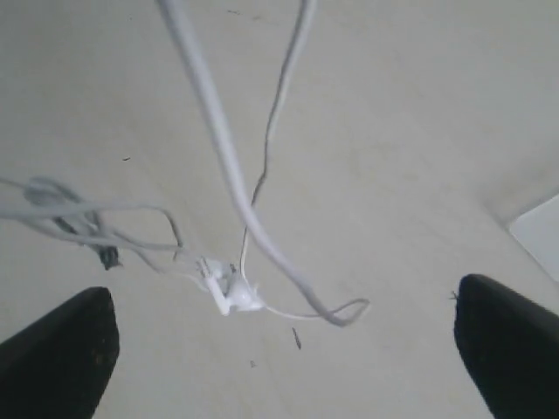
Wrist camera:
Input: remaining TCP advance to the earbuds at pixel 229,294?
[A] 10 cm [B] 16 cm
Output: [B] 16 cm
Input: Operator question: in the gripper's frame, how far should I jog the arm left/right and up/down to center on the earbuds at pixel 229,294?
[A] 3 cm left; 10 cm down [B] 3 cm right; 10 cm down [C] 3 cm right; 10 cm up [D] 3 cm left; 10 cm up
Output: [A] 3 cm left; 10 cm down
